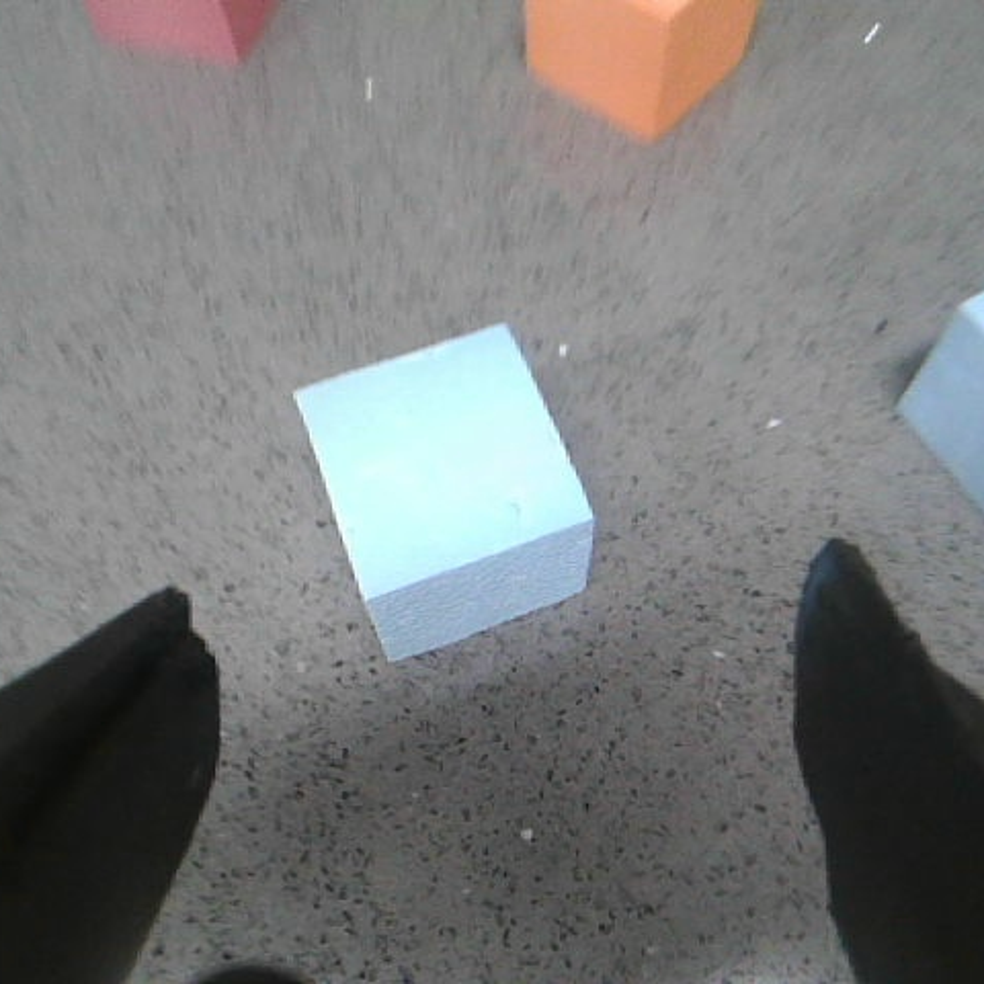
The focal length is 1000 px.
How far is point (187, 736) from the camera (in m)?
0.099
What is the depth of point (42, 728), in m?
0.078
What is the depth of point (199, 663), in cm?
10.2
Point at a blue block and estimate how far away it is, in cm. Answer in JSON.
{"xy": [466, 521], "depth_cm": 24.1}
